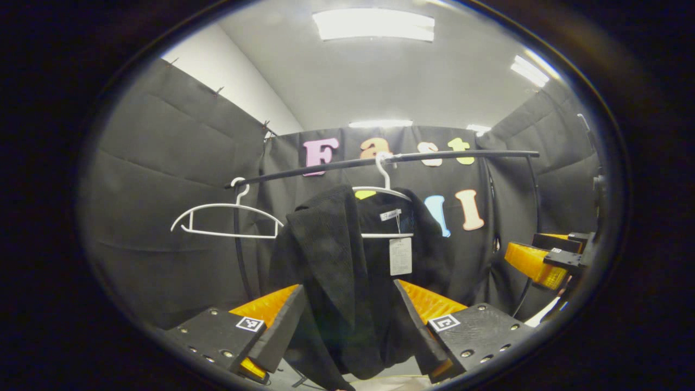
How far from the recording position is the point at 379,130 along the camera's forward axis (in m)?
1.316

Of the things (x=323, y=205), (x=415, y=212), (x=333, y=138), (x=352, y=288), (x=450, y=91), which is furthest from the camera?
(x=450, y=91)

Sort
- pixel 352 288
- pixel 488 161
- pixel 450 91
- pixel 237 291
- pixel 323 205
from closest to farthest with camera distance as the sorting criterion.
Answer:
1. pixel 352 288
2. pixel 323 205
3. pixel 237 291
4. pixel 488 161
5. pixel 450 91

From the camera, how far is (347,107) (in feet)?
7.909

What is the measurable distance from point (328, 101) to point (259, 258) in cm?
253.1

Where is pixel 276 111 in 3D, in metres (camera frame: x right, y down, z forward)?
(-0.954, -1.338, 1.943)

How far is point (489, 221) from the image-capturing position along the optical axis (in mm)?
819

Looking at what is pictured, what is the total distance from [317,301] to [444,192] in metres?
1.066

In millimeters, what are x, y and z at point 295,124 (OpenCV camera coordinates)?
(-833, -1362, 2499)

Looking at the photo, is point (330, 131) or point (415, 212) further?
point (330, 131)

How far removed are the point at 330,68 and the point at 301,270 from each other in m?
2.481

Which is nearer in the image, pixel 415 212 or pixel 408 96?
pixel 415 212

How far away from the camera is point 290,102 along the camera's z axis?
7.412 feet

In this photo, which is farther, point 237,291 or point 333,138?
point 333,138

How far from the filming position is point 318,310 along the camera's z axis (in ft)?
0.670

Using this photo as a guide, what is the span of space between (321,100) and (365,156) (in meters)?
1.768

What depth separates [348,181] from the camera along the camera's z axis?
3.902 feet

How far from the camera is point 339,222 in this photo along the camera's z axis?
0.243m

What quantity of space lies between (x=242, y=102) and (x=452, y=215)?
7.050 ft

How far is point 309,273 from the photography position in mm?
211

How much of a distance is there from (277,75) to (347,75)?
98.5 centimetres

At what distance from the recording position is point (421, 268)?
1.065 ft

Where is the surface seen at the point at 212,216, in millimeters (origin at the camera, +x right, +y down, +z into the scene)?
(-774, 120, 776)
